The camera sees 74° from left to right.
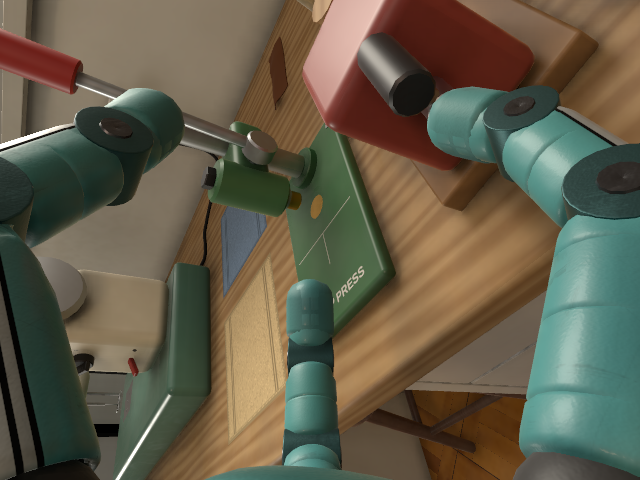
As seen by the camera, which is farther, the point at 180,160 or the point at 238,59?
the point at 180,160

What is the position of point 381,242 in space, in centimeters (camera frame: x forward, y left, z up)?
(29.5, -4.3, -0.2)

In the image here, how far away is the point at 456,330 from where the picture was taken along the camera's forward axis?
236mm

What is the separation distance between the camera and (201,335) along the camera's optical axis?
0.616 metres

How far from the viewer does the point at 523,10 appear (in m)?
0.212

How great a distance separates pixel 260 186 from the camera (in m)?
0.338

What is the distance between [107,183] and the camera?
3.56 inches

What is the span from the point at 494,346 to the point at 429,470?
1002 mm

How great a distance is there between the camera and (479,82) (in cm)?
19.4

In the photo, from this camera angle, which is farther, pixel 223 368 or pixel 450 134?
pixel 223 368

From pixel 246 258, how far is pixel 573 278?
0.513 m

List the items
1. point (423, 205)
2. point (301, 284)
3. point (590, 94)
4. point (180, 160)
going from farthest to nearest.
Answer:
point (180, 160)
point (423, 205)
point (590, 94)
point (301, 284)

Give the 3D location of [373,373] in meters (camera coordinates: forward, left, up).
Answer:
(0.285, -0.036, -0.089)

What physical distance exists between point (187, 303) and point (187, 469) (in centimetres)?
23.4

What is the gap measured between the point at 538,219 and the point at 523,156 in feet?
0.408

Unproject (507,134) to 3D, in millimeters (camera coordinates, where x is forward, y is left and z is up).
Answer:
(97, -43, 24)

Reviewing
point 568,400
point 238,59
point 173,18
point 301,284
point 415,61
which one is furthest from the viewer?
point 238,59

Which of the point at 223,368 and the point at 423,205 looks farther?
the point at 223,368

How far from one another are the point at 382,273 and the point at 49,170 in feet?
0.731

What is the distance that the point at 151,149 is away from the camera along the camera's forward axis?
0.101 m

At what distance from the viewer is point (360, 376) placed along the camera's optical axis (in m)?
0.296

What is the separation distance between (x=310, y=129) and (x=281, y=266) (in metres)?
0.151

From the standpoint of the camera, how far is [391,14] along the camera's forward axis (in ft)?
0.544
